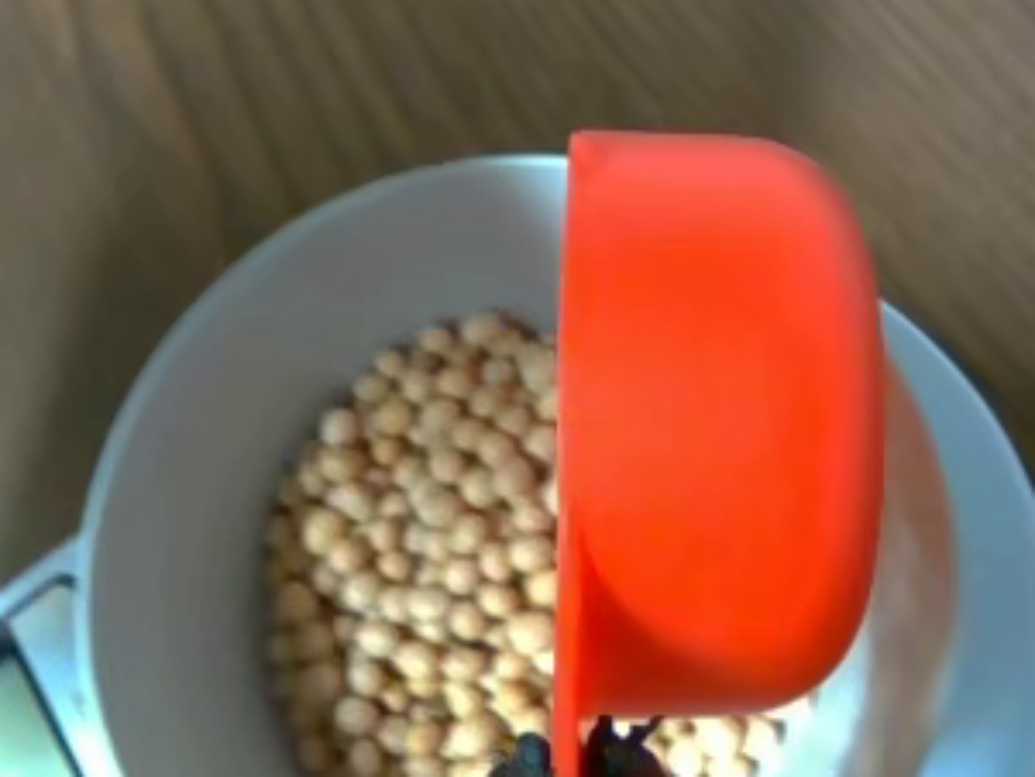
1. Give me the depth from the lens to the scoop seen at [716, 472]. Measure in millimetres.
roughly 91 mm
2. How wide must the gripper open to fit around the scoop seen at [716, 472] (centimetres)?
roughly 2.7 cm
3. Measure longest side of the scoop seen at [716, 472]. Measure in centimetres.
roughly 5.3 cm
